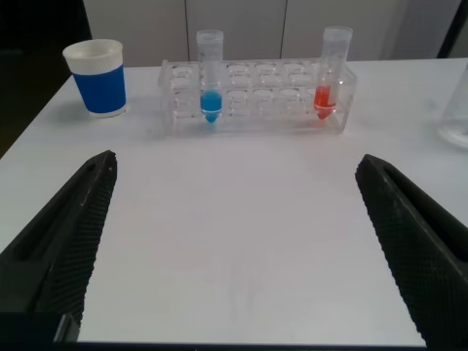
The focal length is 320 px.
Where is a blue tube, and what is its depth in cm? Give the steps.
Location: (212, 88)
Edges: (209, 29), (209, 122)
Apparent size = 122 − 29 = 93 px
Physical size ≈ 11.0 cm
Distance = focal length × physical size ÷ apparent size = 320 × 11.0 ÷ 93 = 37.8 cm
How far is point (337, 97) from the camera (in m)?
0.39
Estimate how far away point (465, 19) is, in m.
1.30
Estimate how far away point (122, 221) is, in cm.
30.7
